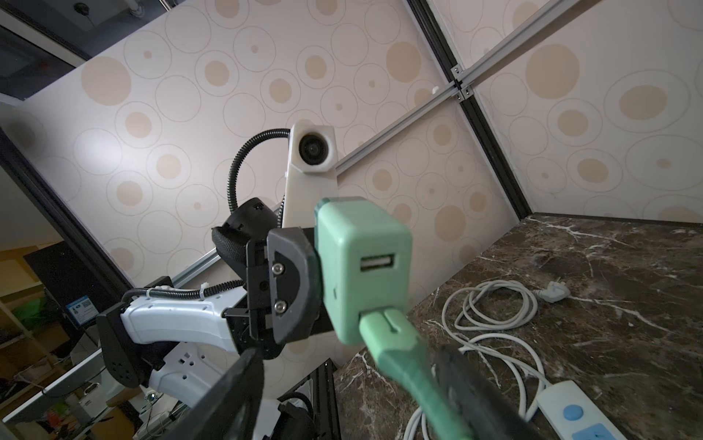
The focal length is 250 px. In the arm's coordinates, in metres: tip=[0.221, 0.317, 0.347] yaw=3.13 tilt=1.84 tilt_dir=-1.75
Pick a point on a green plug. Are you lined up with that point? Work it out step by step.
Green plug: at (388, 335)
Where the gripper would land, going straight down: (348, 358)
Offset right in the picture ≈ 0.020 m
Offset up in the picture ≈ -0.019 m (measured parallel to the ground, though from here the point appears above the landing spot)
Picture right, in the arm's axes = (cos(yaw), sin(yaw)) = (cos(3.13), sin(3.13)) = (-1.000, 0.012)
Picture up, in the arm's axes = (-sin(yaw), cos(yaw)) = (-0.012, -1.000)
Move = offset right × picture right + offset up × picture up = 0.020 × (-1.000, 0.012) + (-0.019) × (-0.012, -1.000) = (-0.020, 0.019) m
New position = tip + move = (0.221, 0.317) + (-0.020, 0.019) = (0.201, 0.336) m
Length of the move = √((-0.020)² + 0.019²) = 0.028 m
Lined up (within 0.02 m)? 0.028 ≥ 0.02, so no
